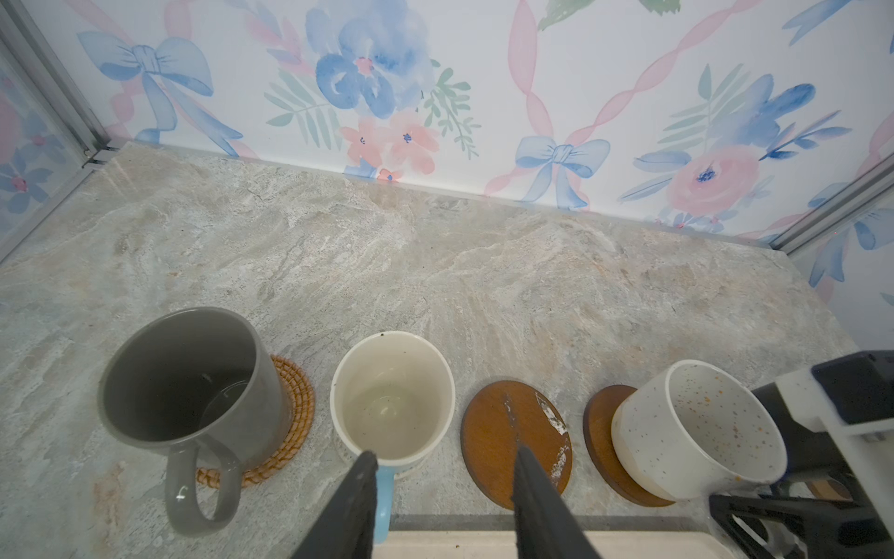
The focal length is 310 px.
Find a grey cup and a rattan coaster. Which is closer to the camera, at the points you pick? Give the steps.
Grey cup: pixel (189, 382), depth: about 23.9 cm
Rattan coaster: pixel (297, 411), depth: about 29.0 cm
Compare the depths: 23.9 < 29.0
Closer: grey cup
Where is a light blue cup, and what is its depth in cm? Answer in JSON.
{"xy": [391, 396], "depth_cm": 30.0}
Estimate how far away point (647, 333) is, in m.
0.418
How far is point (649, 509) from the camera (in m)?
0.299
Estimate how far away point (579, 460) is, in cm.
31.3
